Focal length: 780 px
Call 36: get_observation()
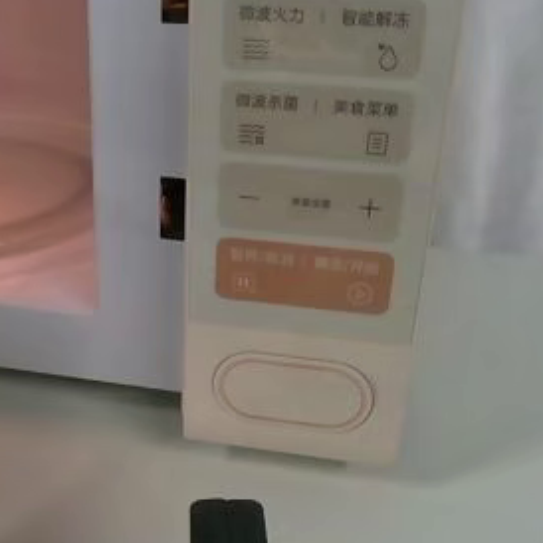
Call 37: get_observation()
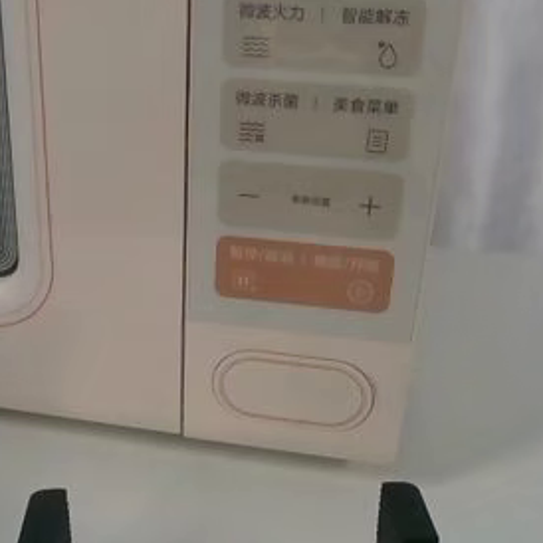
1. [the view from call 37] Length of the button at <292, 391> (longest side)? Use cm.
about 5.7 cm
